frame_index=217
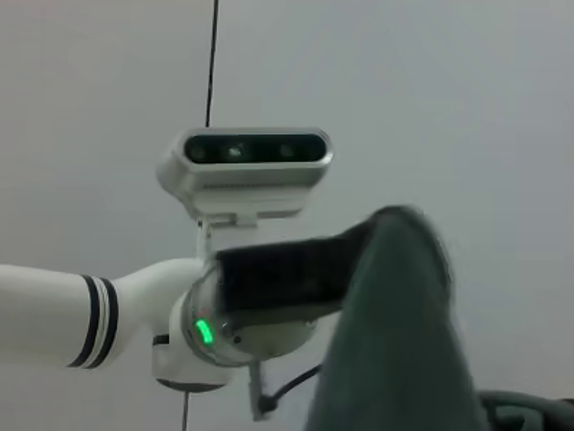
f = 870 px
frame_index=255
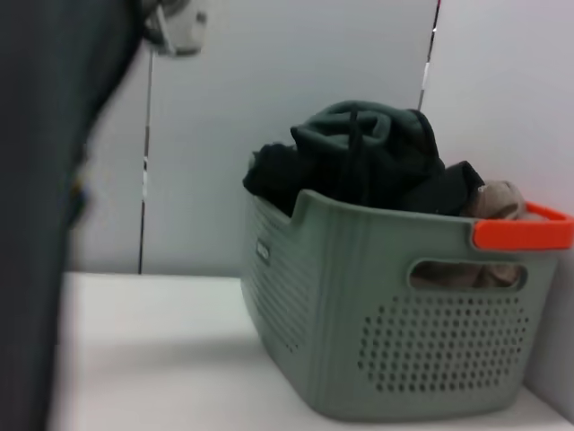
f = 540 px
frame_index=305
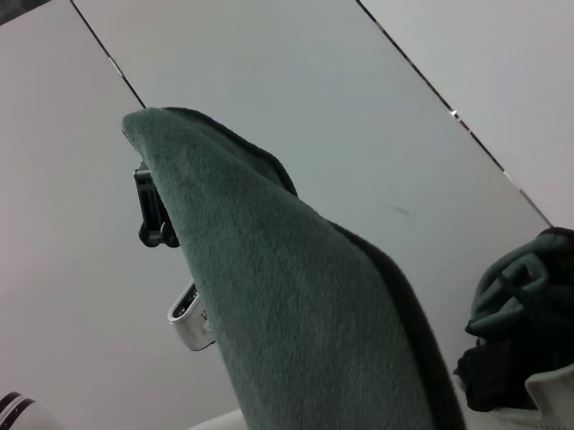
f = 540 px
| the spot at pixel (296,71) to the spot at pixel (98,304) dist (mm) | 476 |
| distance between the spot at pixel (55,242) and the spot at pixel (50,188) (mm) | 89 |
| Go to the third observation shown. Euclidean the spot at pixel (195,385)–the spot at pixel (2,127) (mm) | 520 |
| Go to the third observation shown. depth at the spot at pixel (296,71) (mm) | 893 |
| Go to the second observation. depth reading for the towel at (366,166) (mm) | 535 |
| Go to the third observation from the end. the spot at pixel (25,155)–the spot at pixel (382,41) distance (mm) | 356 |
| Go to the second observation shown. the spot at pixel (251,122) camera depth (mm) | 758 |
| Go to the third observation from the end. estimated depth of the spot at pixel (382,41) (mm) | 877 |
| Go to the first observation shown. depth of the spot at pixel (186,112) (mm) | 827 |
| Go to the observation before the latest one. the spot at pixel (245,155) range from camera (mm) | 768 |
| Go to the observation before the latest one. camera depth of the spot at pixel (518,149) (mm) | 628 |
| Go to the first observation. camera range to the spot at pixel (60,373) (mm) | 774 |
